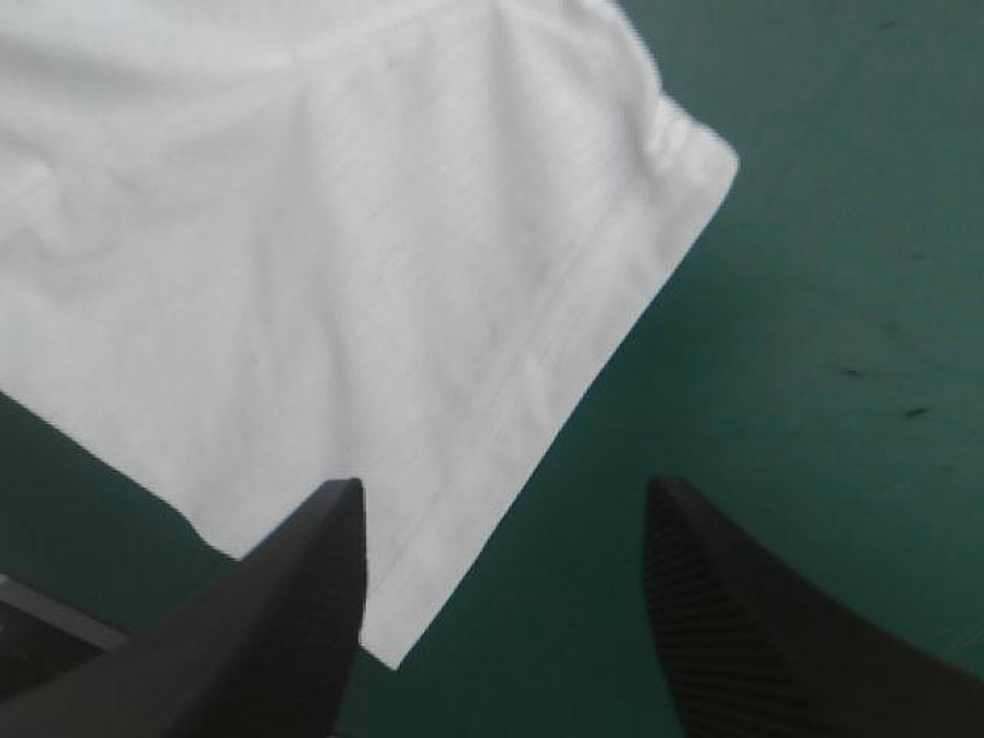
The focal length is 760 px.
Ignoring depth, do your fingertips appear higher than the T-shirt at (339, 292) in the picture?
no
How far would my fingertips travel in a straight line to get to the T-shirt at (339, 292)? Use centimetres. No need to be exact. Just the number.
11
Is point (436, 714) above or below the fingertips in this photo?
below
